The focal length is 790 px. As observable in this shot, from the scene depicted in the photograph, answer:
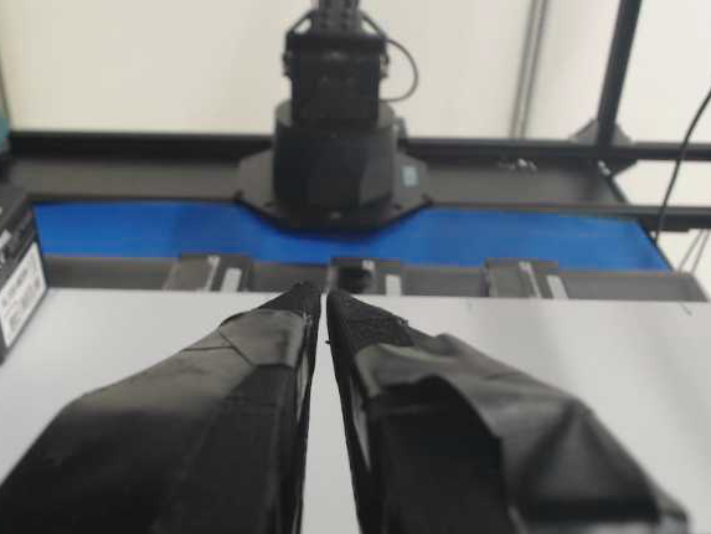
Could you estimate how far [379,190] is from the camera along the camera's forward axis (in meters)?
0.78

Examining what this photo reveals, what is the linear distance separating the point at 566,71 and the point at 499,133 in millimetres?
170

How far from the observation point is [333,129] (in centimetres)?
74.2

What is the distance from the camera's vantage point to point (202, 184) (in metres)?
0.82

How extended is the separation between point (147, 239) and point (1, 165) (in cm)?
24.9

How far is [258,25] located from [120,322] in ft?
4.01

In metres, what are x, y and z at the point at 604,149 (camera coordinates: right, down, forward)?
(0.291, -0.137, 0.924)

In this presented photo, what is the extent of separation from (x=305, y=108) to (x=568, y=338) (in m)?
0.47

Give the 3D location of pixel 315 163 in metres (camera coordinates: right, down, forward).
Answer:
(-0.037, -0.097, 0.743)

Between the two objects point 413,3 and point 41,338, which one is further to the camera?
point 413,3

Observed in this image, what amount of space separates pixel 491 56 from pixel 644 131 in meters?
0.38

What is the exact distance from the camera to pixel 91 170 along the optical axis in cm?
83.9

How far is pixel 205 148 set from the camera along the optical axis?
0.90 metres

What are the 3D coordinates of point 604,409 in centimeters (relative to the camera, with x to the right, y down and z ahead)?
(9.7, 5.5, 30.9)

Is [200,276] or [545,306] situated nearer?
[545,306]

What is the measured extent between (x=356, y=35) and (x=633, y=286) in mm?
338

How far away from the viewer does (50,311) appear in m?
0.35

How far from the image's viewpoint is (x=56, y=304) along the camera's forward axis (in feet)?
1.18

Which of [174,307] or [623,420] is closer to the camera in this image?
[623,420]

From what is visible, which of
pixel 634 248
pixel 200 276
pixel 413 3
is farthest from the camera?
pixel 413 3

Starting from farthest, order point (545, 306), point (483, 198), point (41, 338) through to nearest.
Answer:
point (483, 198) > point (545, 306) > point (41, 338)

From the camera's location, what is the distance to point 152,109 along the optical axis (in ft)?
5.14

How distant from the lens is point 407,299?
0.37 meters
